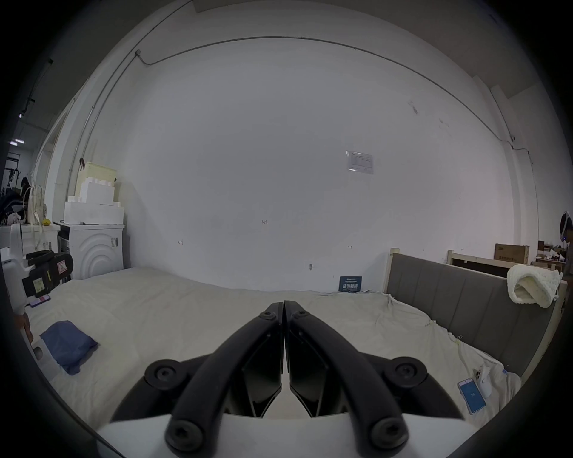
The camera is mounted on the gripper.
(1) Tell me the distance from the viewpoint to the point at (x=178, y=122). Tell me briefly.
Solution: From where the picture was taken, the point at (x=178, y=122) is about 111.1 centimeters away.
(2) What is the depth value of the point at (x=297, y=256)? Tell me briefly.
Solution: The point at (x=297, y=256) lies at roughly 113.7 centimeters from the camera.
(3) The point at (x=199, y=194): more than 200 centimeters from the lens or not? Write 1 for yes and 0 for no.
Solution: 0
